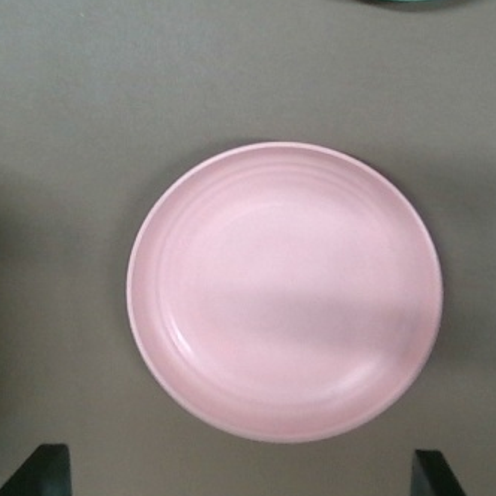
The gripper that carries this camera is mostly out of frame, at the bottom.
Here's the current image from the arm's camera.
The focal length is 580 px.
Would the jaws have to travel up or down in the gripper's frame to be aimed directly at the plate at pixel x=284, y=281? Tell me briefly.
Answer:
Shift up.
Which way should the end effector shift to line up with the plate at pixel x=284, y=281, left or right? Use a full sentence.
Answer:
To grasp the plate at pixel x=284, y=281, the jaws have to slide right.
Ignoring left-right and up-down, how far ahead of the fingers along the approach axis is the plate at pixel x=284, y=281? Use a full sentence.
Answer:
The forward offset of the plate at pixel x=284, y=281 from the gripper's fingertips along the gripper's axis is 9.0 in.
